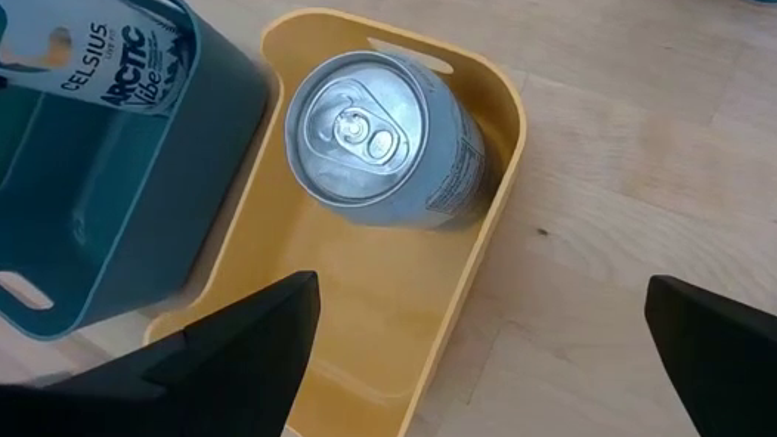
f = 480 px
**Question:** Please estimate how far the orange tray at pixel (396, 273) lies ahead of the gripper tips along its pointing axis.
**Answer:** About 15.7 cm.

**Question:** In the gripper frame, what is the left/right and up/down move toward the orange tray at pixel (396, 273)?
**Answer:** In the end effector's frame, pointing the fingers straight at the orange tray at pixel (396, 273) calls for a shift of 3.6 cm to the left and 8.3 cm down.

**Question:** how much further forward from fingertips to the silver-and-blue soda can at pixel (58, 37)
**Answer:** Approx. 11.4 cm.

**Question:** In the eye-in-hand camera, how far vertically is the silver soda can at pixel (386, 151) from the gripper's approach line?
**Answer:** Around 1.6 cm up, I think.

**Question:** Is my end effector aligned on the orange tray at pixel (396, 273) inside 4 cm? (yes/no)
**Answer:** no

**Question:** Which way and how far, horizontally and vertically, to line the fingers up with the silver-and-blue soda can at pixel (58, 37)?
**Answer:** About 17.0 cm to the left and 5.2 cm up.

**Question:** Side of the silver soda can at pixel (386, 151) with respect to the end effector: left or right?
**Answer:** Left, that's it.

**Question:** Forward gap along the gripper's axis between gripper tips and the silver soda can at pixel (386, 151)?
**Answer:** 6.2 cm in the pointing direction.

